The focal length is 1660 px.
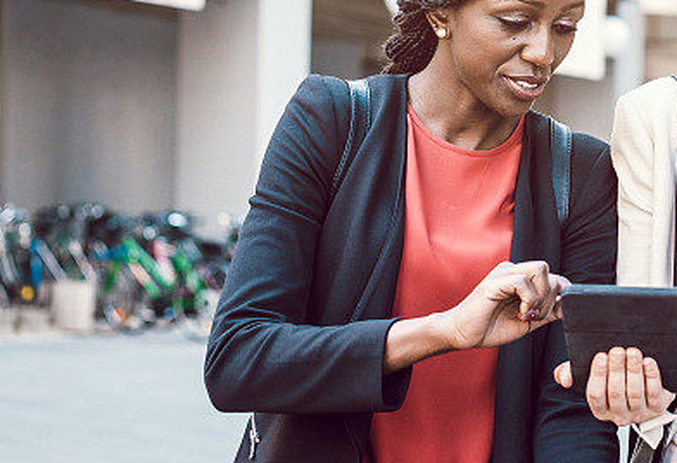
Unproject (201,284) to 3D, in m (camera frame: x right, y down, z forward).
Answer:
(-1.38, 0.53, 16.91)

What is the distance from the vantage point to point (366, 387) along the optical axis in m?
2.23

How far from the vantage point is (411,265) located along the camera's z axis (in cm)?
246

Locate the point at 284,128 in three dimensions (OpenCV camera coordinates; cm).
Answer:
(-8, -15, 247)

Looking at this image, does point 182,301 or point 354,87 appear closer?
point 354,87

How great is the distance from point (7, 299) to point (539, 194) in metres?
14.8

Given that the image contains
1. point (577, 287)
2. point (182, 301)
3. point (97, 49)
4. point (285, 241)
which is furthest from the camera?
point (97, 49)

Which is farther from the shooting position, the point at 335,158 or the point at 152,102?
the point at 152,102

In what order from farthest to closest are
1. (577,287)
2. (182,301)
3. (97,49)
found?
(97,49) → (182,301) → (577,287)

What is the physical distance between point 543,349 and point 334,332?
1.30 ft

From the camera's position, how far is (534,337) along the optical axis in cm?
249

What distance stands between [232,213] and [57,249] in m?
3.35

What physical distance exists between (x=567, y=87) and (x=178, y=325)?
1535 cm

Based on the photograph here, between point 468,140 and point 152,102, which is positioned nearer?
point 468,140

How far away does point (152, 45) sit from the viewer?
2395cm

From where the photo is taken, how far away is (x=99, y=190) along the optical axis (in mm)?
22630

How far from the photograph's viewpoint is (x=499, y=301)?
2124 mm

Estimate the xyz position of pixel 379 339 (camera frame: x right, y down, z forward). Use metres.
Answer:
(0.05, 0.15, 2.24)

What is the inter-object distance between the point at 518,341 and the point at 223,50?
60.7 feet

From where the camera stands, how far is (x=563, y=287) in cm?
212

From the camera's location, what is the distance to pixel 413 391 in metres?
2.46

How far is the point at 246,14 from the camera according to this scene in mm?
20527

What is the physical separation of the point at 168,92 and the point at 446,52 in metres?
21.9
